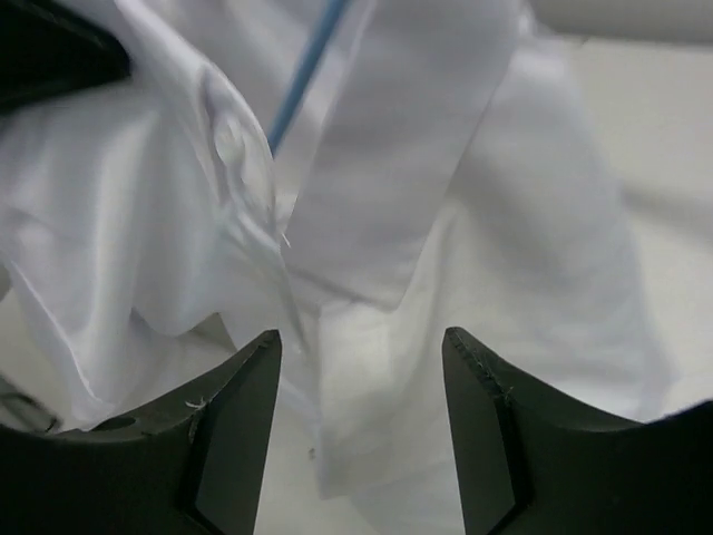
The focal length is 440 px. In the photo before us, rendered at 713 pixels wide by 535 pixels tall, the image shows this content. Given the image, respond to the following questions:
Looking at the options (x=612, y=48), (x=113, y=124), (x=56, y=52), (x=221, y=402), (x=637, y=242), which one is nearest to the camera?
(x=221, y=402)

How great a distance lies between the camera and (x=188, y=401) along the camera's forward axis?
0.09 meters

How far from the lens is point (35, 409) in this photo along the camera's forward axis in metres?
0.55

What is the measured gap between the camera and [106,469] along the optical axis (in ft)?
0.16

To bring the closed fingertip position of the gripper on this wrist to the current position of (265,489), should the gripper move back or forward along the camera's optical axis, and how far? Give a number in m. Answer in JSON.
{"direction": "forward", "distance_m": 0.280}

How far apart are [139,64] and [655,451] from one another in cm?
15.5

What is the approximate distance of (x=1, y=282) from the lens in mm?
666

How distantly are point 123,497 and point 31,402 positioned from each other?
0.65 m

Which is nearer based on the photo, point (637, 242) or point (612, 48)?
point (637, 242)

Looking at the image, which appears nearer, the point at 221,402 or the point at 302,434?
the point at 221,402

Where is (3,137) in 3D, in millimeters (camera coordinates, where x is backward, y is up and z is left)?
(-156, 48, 129)

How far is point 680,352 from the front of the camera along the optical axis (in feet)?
1.26

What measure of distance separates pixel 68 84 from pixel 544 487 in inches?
6.44

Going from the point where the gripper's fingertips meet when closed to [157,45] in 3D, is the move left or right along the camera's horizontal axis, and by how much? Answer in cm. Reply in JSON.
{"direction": "left", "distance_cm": 5.7}

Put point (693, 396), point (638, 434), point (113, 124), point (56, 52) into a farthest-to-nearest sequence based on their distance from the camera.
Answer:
point (693, 396), point (113, 124), point (56, 52), point (638, 434)

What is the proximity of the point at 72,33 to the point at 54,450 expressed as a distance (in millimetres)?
126

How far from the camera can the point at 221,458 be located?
86 millimetres

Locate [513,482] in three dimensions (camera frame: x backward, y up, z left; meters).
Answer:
(-0.077, -0.037, -0.027)

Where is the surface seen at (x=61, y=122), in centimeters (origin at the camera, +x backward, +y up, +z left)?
(-15.3, 5.2, 10.6)

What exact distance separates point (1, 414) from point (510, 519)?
0.70 m

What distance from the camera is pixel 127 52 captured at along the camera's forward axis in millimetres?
130

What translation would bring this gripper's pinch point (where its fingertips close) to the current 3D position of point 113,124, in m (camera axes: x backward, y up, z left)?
(-0.006, 0.075, 0.087)

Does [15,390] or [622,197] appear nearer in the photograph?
[622,197]

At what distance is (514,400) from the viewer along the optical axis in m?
0.08

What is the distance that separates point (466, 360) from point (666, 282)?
39.8cm

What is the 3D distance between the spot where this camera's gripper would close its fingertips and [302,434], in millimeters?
330

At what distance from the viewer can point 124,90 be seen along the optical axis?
14.6cm
